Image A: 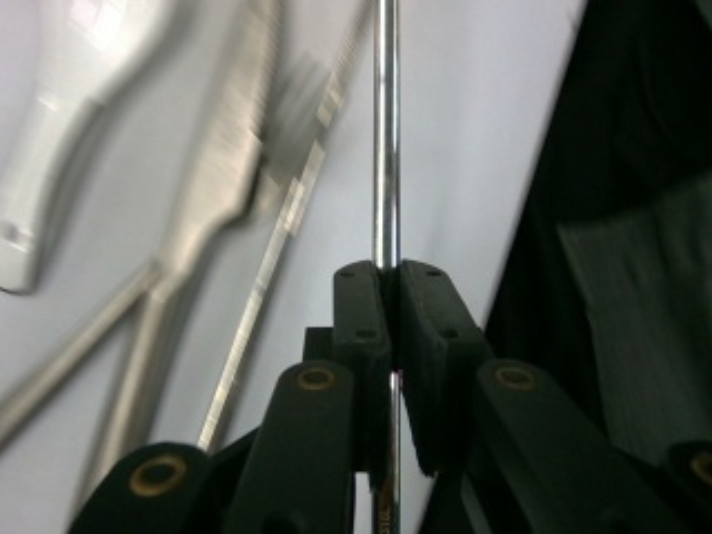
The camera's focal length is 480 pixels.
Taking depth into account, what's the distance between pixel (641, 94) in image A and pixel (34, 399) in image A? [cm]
30.3 centimeters.
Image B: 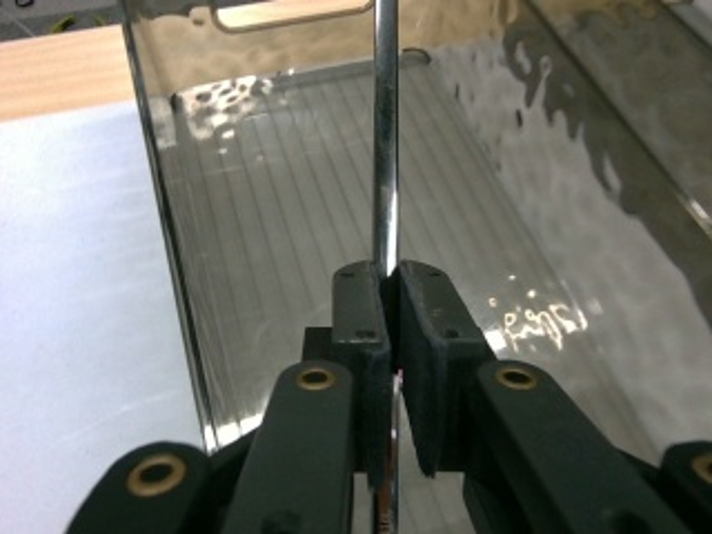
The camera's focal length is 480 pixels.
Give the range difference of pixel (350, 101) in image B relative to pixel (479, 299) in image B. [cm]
5.1 centimeters.
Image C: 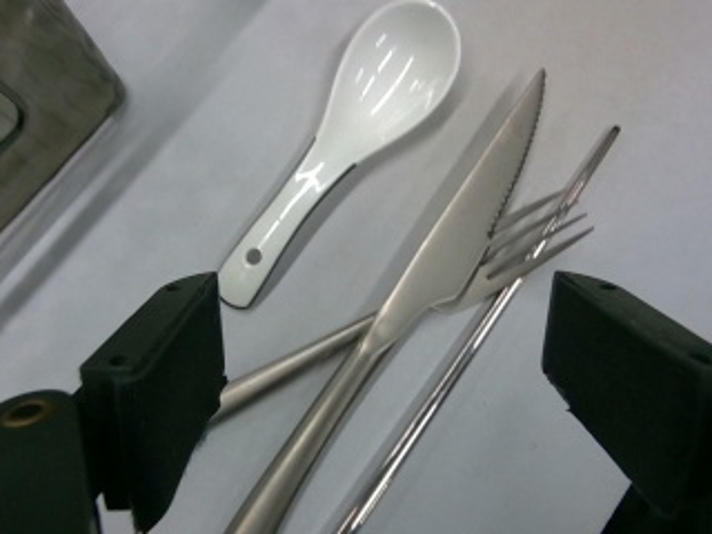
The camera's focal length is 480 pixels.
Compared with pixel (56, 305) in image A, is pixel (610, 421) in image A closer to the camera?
No.
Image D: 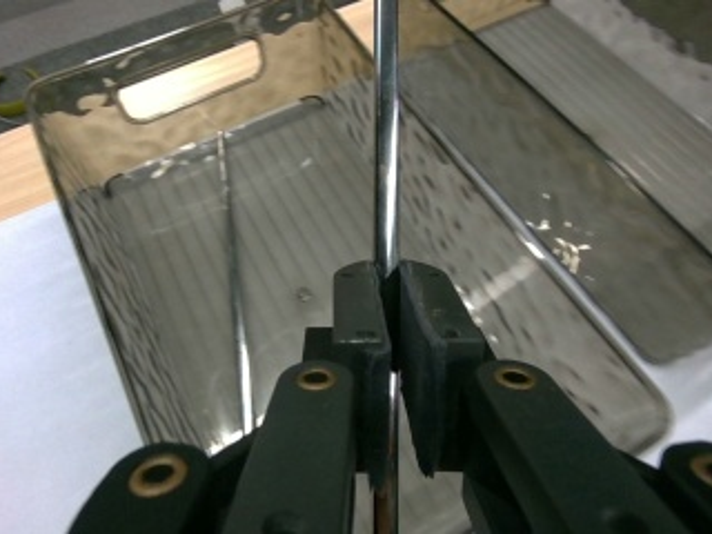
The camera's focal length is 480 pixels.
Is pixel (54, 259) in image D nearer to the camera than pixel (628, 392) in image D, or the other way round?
Pixel (628, 392) in image D.
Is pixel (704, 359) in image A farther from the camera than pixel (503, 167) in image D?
No.
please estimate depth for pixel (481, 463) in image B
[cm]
7.0 centimeters.
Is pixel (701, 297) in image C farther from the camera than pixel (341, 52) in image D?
No.
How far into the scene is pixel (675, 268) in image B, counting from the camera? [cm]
15.7 centimeters.
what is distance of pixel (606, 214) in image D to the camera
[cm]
21.9 centimeters.
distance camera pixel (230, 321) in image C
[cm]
17.9 centimeters.
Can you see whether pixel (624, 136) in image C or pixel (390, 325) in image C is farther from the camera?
Pixel (624, 136) in image C.
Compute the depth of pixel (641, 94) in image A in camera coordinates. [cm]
25.2 centimeters.
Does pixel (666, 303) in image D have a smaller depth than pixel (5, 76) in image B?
Yes.
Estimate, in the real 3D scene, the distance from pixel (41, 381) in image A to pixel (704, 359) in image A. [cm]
26.6 centimeters.
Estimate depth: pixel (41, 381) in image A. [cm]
15.7 centimeters.
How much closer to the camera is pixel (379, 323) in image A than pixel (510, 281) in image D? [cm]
12.4 centimeters.
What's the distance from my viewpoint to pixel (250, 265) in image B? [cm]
20.9 centimeters.
